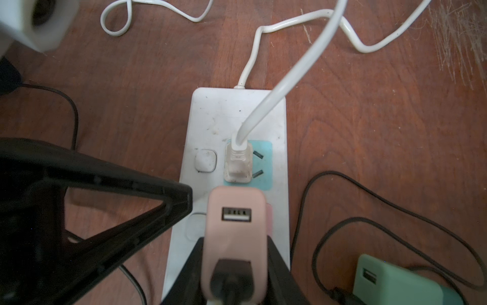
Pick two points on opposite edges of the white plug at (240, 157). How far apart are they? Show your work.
Actual size ≈ 1.9 cm
Endpoints: (224, 157), (252, 158)
Size in the image = √((252 - 224)² + (158 - 157)²) = 28 px
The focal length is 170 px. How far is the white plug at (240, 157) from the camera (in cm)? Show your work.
Distance = focal length × actual size / size in the image = 170 × 1.9 / 28 = 11.5 cm
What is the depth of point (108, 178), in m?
0.074
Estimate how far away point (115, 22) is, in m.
0.211
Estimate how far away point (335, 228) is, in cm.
13.4
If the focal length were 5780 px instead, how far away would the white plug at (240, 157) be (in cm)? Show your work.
Distance = focal length × actual size / size in the image = 5780 × 1.9 / 28 = 392.2 cm
